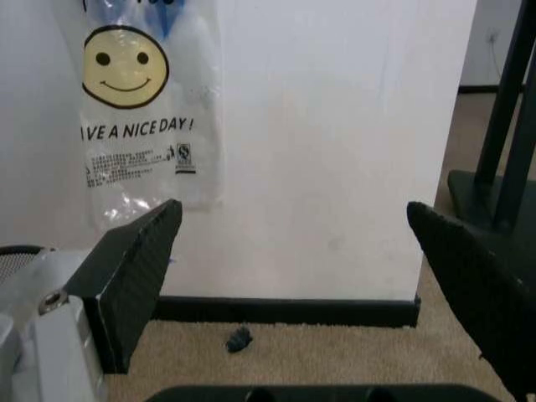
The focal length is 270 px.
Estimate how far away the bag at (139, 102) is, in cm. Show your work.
Actual size ≈ 21.0 cm
Edges: (79, 114), (220, 87)
Apparent size = √((220 − 79)² + (114 − 87)²) = 144 px
Distance = focal length × actual size / apparent size = 270 × 21.0 / 144 = 39.4 cm
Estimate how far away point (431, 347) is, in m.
0.54
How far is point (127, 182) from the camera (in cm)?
44.9
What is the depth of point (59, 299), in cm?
6.6
